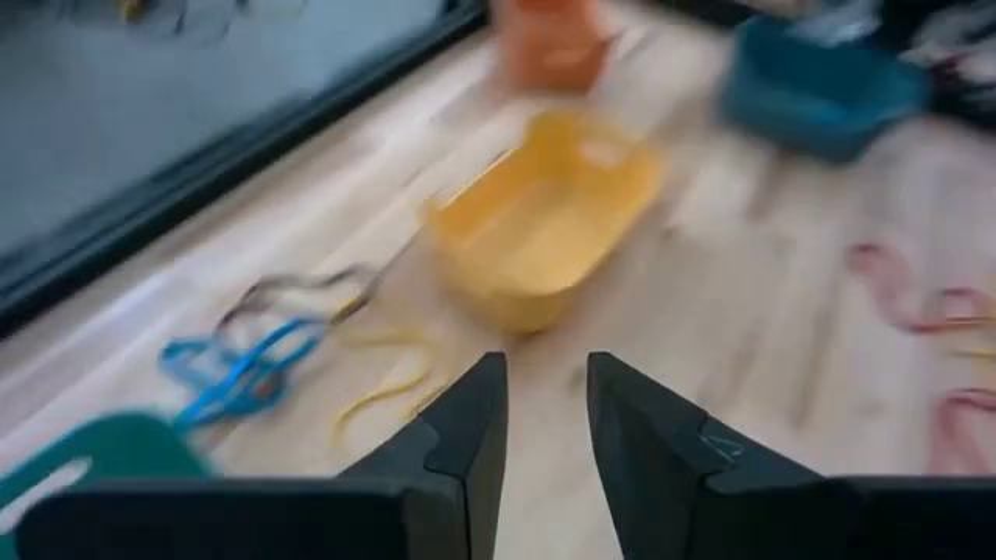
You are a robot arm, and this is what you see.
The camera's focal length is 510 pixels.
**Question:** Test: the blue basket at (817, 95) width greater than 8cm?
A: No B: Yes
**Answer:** B

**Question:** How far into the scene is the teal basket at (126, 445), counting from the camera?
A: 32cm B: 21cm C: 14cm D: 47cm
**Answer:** B

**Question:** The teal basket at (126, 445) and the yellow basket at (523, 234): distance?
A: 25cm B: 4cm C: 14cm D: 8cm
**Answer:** A

